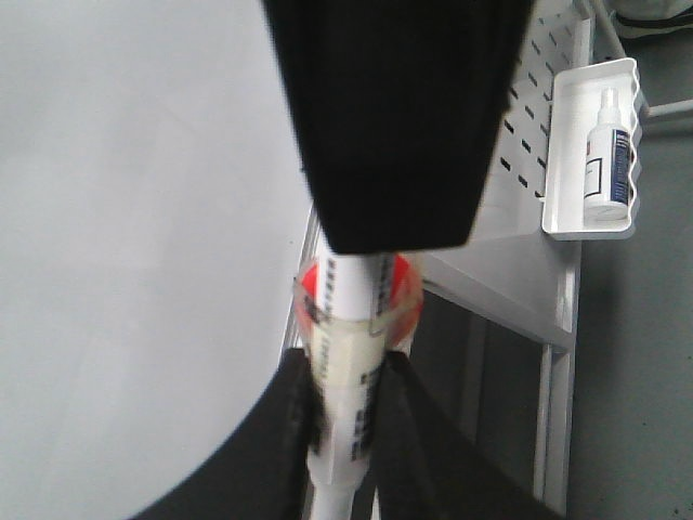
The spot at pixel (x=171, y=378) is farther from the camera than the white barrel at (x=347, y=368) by 118 mm.
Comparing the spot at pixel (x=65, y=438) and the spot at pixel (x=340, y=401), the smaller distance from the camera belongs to the spot at pixel (x=340, y=401).
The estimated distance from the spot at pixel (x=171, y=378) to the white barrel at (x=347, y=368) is 142 mm.
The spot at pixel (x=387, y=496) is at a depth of 93 mm.
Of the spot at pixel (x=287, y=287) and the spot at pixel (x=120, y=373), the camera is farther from the spot at pixel (x=287, y=287).
